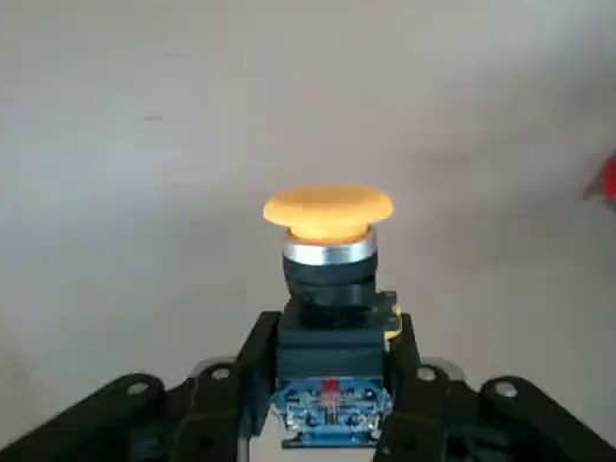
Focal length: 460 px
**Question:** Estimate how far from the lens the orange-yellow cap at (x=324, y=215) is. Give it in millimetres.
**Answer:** 124 mm

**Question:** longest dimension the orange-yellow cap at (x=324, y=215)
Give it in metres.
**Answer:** 0.037 m

